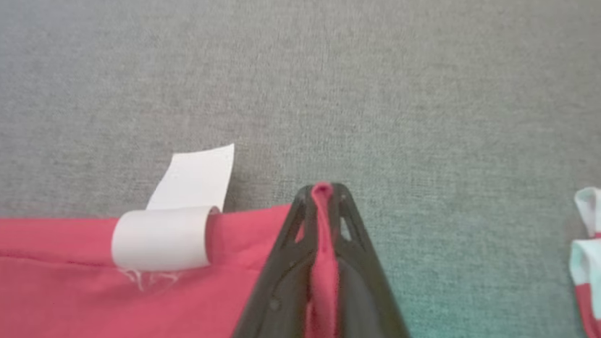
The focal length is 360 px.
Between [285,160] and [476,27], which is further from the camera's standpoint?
[476,27]

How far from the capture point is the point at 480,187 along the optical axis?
5.35 inches

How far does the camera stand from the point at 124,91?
0.17 meters

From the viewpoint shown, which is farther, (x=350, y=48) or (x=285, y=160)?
(x=350, y=48)

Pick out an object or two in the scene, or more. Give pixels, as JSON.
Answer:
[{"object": "curled white tag", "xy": [172, 225]}]

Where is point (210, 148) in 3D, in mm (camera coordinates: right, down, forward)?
(-37, -8, 149)

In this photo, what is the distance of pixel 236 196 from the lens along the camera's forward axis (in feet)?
0.46

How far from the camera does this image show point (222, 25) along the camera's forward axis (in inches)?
7.39

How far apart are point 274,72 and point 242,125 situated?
0.108ft

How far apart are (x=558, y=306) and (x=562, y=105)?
90mm

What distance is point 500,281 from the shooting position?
12.1 centimetres

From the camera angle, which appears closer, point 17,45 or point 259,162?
point 259,162

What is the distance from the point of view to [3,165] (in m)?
0.15

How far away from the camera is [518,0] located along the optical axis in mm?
192

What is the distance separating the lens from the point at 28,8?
0.683ft

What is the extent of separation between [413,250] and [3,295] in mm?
136

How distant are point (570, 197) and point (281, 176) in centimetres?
11.4

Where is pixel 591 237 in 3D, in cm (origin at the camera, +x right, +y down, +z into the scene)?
(10.2, 2.4, 11.8)
